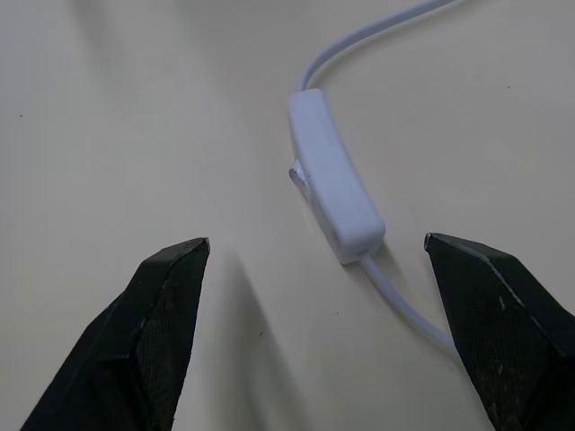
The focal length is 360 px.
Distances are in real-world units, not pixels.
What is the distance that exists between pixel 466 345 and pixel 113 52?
0.637 feet

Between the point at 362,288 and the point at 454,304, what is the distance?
0.038 meters

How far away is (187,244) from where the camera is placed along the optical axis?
9.5 cm

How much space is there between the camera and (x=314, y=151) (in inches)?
4.65

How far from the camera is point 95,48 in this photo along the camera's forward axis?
6.99 inches

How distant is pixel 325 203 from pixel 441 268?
3.8 centimetres

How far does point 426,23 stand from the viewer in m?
0.167

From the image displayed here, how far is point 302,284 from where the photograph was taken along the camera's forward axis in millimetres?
123

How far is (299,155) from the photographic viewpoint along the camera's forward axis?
0.121 metres

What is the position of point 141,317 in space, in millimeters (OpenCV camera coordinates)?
(-25, 18, 62)

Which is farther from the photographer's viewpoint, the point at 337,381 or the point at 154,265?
the point at 337,381

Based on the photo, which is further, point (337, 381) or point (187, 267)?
point (337, 381)

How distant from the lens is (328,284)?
123 mm

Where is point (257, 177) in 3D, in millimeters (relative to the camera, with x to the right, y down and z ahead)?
(-10, -15, 141)

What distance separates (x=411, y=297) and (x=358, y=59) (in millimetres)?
108

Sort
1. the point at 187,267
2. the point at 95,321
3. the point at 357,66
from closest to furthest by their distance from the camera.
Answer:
the point at 95,321, the point at 187,267, the point at 357,66

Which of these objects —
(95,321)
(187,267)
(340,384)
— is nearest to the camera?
(95,321)

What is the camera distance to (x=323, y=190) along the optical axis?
0.368 ft

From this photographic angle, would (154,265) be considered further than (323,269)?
No

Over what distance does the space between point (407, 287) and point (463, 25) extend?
13.3 centimetres

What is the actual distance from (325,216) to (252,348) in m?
0.049

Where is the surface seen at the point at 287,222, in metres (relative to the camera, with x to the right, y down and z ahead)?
(0.002, 0.003, 0.132)

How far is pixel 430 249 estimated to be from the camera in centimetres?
9.7
